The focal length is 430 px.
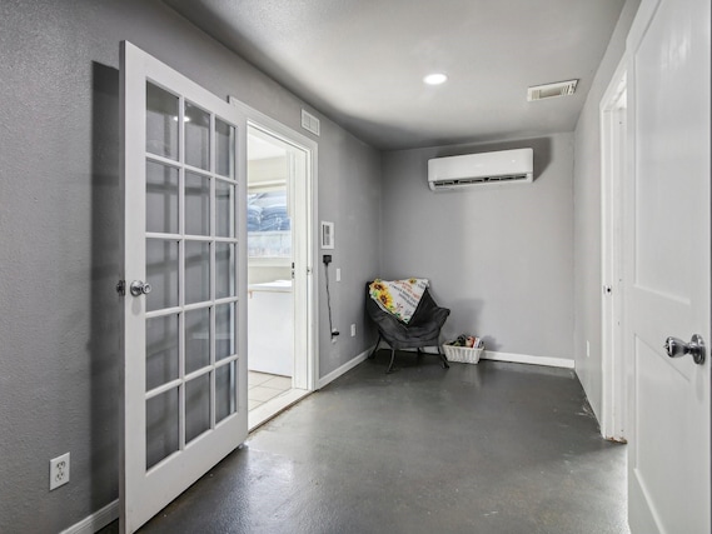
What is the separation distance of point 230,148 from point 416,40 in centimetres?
116

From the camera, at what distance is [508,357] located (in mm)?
4422

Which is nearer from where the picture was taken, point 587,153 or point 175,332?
point 175,332

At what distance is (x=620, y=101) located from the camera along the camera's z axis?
2.37m

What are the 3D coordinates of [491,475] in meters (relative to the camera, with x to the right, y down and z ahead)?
(0.66, 1.02, 2.12)

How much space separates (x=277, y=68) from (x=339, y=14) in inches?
28.4

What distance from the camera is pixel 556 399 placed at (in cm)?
324

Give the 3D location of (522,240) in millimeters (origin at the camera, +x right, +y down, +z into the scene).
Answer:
(1669, -265, 4376)

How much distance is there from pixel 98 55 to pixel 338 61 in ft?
4.47

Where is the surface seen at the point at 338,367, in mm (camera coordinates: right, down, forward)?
(-161, 900, 3844)

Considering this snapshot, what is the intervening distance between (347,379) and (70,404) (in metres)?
2.45

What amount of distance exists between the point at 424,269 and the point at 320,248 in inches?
62.8

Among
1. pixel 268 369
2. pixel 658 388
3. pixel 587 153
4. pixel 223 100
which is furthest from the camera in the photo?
pixel 268 369

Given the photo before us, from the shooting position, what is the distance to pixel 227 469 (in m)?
2.14

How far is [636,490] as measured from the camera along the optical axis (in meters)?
1.55

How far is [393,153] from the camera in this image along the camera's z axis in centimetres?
483

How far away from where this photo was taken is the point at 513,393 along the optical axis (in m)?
3.39

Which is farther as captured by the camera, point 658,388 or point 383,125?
point 383,125

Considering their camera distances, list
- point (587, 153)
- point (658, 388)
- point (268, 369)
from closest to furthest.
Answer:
point (658, 388), point (587, 153), point (268, 369)

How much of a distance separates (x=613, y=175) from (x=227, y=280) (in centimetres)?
225

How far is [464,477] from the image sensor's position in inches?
82.6

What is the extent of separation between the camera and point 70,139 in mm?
1532
